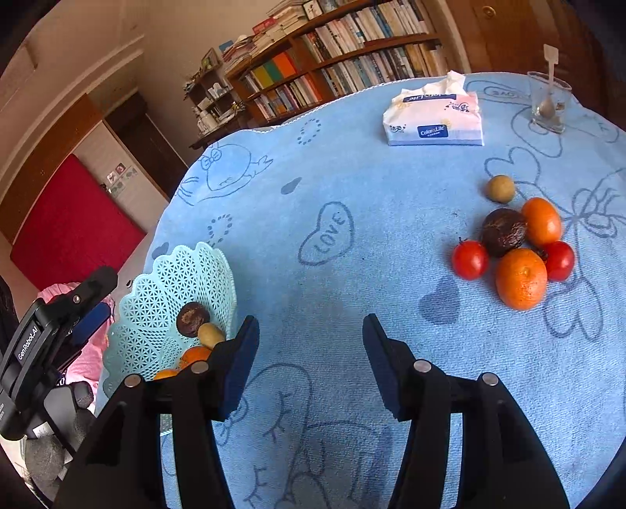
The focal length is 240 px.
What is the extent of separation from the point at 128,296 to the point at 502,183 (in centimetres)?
43.4

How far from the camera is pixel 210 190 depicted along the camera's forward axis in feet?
1.296

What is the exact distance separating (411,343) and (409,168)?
0.622ft

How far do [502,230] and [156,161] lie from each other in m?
5.946

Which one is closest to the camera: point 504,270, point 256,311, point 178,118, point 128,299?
point 504,270

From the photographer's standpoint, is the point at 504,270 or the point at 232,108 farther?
the point at 232,108

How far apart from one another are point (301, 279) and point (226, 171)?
306 mm

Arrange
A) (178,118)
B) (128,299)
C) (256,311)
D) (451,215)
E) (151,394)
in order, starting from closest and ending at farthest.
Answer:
(151,394)
(451,215)
(256,311)
(128,299)
(178,118)

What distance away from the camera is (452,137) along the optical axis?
0.219m

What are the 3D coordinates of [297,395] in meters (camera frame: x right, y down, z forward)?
(-0.010, 0.100, 0.155)

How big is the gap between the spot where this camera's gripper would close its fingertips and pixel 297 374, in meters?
0.063

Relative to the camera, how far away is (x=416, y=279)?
0.169 meters

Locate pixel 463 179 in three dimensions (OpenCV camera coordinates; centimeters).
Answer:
(15.2, -7.9, 19.6)

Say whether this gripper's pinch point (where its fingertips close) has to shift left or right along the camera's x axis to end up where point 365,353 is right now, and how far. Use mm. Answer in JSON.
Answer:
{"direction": "right", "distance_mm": 36}

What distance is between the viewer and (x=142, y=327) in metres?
0.250

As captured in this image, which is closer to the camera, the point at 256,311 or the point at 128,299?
the point at 256,311

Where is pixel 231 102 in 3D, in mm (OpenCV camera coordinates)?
(-834, -1632, 2049)

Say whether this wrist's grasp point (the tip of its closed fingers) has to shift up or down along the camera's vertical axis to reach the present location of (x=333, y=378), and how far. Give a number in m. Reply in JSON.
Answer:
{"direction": "down", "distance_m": 0.047}

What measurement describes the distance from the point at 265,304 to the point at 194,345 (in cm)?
9.8

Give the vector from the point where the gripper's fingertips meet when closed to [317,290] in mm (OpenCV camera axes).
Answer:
(4, -9, 76)

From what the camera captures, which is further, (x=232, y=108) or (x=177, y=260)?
(x=232, y=108)

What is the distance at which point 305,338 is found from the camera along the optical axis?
0.182 metres

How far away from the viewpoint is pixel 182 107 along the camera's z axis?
9.121 feet

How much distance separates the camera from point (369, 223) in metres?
0.223

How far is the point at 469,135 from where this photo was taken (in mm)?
204

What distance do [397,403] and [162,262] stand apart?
0.980ft

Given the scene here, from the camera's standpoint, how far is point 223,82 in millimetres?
1860
